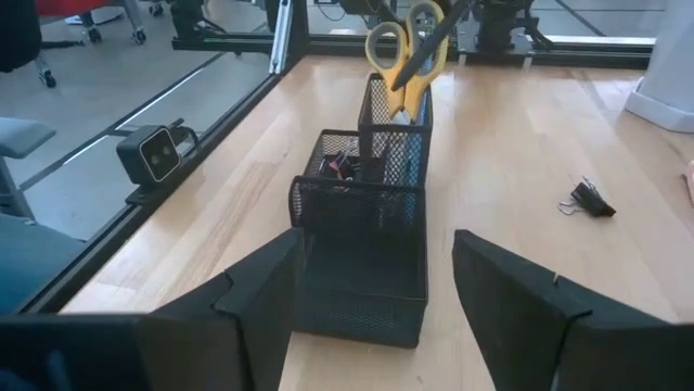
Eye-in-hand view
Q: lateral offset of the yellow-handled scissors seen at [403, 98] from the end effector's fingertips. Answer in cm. right: 3.5
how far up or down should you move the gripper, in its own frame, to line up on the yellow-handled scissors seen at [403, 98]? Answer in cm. up: 3.0
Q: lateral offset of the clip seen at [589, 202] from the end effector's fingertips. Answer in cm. right: 20.2
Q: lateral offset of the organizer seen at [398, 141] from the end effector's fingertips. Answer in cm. right: 2.7
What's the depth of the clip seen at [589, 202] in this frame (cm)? 30.9
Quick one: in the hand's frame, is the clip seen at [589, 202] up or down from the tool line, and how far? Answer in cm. down: 5.7
